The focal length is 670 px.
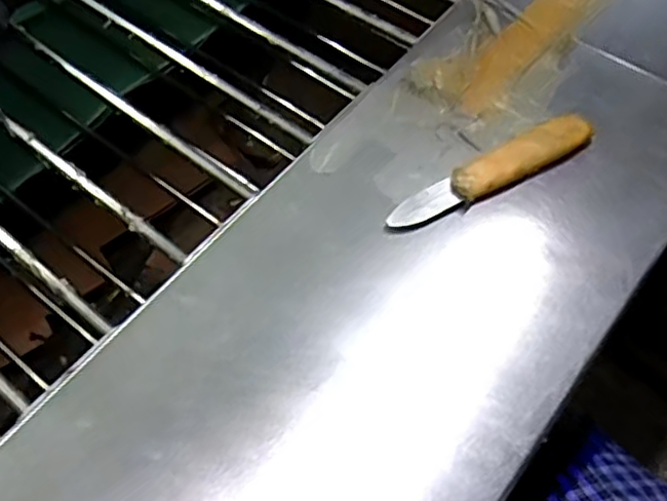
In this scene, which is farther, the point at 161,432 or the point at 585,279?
the point at 585,279

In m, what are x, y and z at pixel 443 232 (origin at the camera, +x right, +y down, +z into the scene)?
(0.073, -0.012, 0.448)

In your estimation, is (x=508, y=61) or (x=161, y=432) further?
(x=508, y=61)

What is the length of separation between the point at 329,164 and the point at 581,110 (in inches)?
7.40

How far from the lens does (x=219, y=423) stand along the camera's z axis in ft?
1.257

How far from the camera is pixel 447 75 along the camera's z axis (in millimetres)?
519

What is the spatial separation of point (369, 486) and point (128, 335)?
0.170 m

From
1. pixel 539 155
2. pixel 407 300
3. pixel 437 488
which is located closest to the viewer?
pixel 437 488

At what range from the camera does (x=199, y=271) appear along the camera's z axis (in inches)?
17.05

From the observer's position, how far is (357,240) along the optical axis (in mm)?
445

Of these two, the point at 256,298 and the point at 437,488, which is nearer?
the point at 437,488

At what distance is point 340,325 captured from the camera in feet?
1.354

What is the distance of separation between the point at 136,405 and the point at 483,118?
0.311m

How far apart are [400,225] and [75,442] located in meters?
0.236

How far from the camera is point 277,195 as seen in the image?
18.31 inches

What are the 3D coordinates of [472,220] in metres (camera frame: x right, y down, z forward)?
(0.094, -0.020, 0.453)

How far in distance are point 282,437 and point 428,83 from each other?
0.947 ft

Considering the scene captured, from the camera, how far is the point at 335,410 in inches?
15.11

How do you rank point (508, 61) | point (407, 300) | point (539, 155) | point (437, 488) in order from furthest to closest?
point (508, 61) → point (539, 155) → point (407, 300) → point (437, 488)

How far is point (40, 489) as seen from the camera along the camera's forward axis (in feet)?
1.210

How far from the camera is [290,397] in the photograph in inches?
15.30

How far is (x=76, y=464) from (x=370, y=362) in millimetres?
175

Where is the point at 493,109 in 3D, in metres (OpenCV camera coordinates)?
(0.119, -0.105, 0.501)
